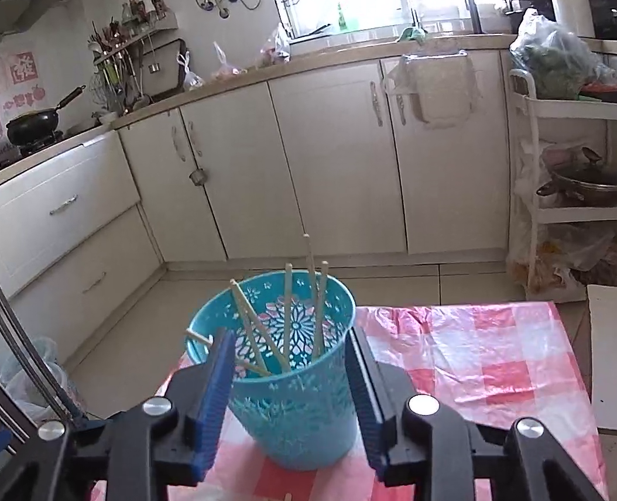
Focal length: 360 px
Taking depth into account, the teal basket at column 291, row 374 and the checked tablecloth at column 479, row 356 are 26.3 centimeters apart.
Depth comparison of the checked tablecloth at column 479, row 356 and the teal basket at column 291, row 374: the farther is the checked tablecloth.
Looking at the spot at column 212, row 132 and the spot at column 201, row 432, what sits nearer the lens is the spot at column 201, row 432.
